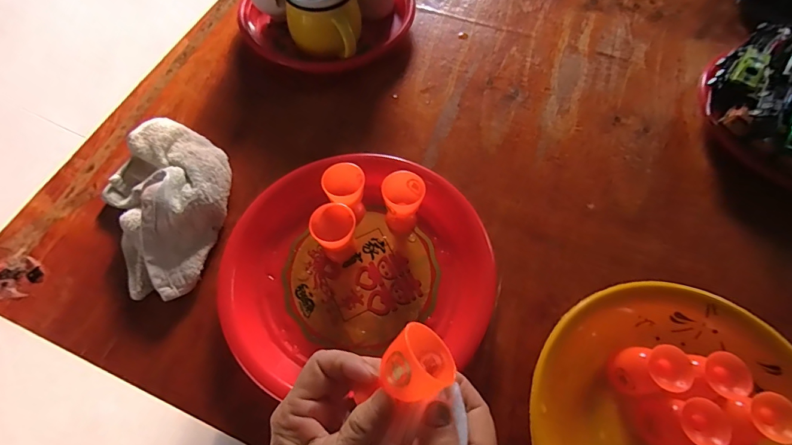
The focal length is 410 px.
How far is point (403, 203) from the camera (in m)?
0.40
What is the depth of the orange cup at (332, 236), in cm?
39.5
